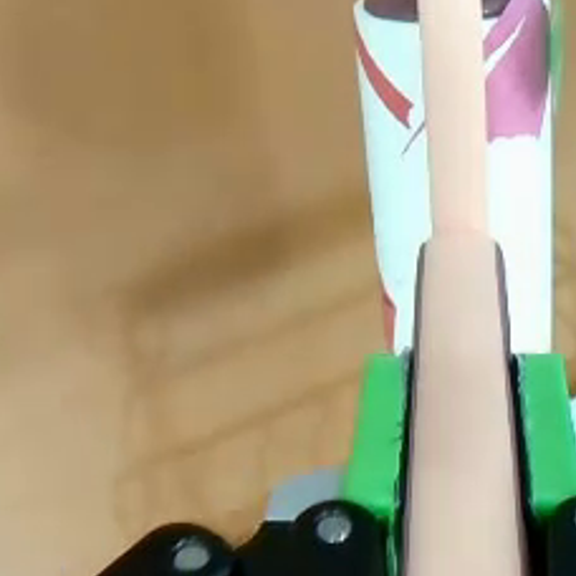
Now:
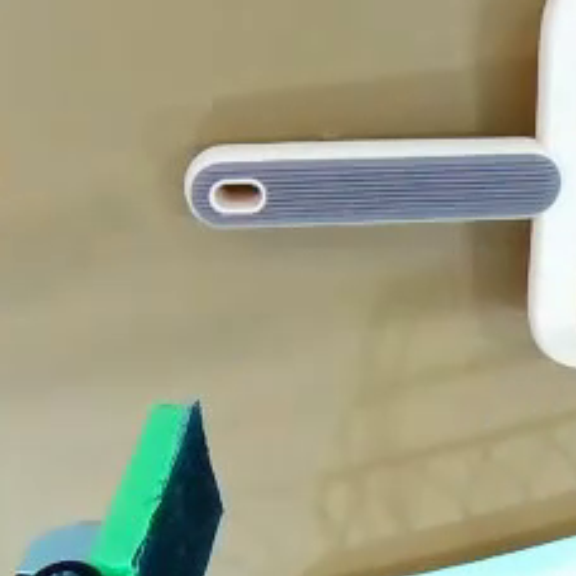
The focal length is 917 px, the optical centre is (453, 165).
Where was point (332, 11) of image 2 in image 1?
[25, 22]
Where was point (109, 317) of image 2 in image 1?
out of view
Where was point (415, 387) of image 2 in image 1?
[183, 378]
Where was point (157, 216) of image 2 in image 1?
out of view
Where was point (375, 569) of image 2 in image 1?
hidden
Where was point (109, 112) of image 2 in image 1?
out of view
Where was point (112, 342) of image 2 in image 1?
out of view
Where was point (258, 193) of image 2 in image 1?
moved
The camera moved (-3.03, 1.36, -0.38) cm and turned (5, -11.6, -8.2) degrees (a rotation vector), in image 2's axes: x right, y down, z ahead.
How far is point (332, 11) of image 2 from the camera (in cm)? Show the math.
In image 1: (25, 22)
Lens distortion: too large to triangulate
Estimated depth ≈ 27.1 cm
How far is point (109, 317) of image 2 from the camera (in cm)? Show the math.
In image 1: out of view, so can't triangulate
Estimated depth ≈ 28.3 cm
